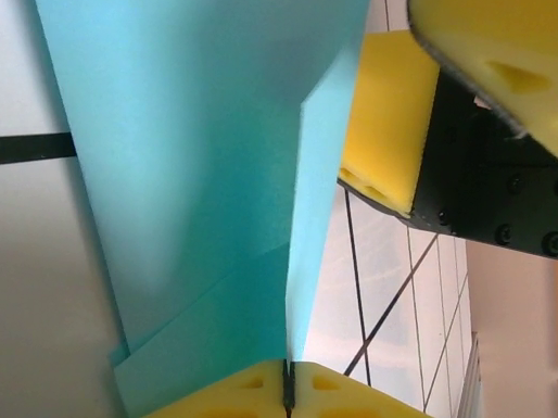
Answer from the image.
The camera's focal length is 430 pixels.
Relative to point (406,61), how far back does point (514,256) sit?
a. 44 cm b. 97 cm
a
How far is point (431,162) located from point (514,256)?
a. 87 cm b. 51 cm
b
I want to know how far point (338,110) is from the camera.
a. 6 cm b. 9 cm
b
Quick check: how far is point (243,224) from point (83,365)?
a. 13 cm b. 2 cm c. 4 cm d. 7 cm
c
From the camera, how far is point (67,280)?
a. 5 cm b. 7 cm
b
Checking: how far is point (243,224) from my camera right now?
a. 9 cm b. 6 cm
a
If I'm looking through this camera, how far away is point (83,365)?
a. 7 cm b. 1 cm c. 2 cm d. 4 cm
a
